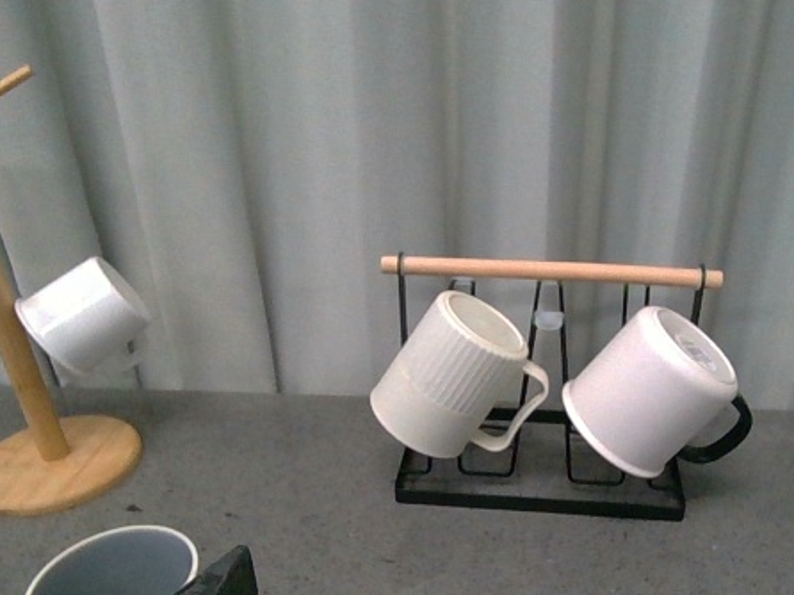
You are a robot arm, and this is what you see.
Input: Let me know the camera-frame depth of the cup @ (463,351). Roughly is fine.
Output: 470 mm
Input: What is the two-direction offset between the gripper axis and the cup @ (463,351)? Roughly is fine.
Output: 17 mm to the left, 135 mm down
